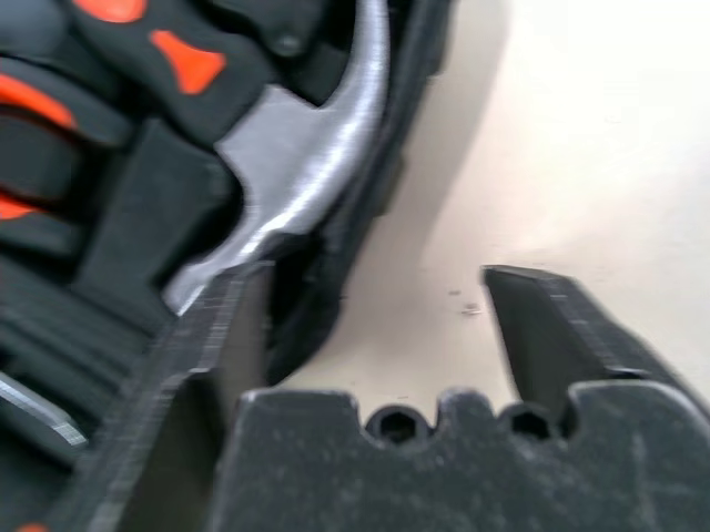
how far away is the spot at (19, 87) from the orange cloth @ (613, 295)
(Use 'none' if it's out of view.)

none

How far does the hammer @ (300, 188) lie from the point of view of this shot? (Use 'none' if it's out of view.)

Roughly 110 mm

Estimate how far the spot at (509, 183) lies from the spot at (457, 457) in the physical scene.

Roughly 89 mm

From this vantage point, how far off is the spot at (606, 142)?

Roughly 117 mm

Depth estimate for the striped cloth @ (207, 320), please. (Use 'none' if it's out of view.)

none

